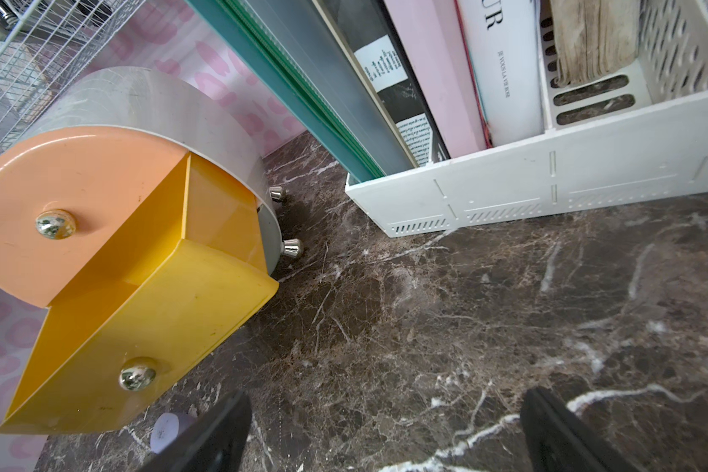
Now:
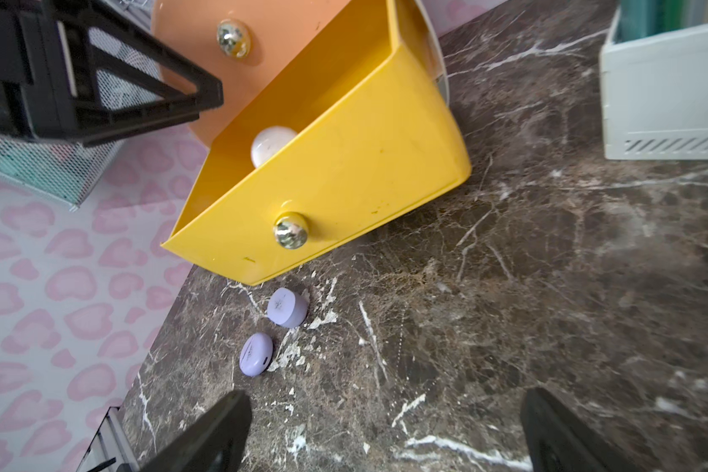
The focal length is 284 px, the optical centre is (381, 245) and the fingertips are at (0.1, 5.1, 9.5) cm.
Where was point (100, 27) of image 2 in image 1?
out of view
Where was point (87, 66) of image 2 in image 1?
out of view
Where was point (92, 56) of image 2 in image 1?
out of view
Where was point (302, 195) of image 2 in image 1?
[141, 343]
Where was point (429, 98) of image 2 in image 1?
[218, 260]
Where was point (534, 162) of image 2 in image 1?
[352, 245]
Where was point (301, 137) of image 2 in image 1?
[122, 308]
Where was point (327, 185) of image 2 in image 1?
[160, 330]
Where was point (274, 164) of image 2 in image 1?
[104, 331]
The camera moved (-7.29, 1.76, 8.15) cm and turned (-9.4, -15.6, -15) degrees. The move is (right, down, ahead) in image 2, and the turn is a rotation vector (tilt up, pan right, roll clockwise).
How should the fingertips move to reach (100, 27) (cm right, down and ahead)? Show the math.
Match in image 1: out of view, so can't triangulate
Depth by eye ≈ 13.7 cm
Right of the camera ≈ -13.6 cm
Down from the camera ≈ -9.8 cm
Offset = (right, down, depth) − fingertips = (-13.6, -9.8, 13.7) − (0.1, 5.1, 9.5) = (-13.7, -14.9, 4.2) cm
Is that point where the fingertips would close? no
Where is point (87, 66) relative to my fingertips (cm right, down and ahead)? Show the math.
Match in image 1: out of view, so can't triangulate
Depth by eye ≈ 13.1 cm
Right of the camera ≈ -13.6 cm
Down from the camera ≈ -7.7 cm
Offset = (right, down, depth) − fingertips = (-13.6, -7.7, 13.1) − (0.1, 5.1, 9.5) = (-13.7, -12.8, 3.6) cm
Is that point where the fingertips would close? no
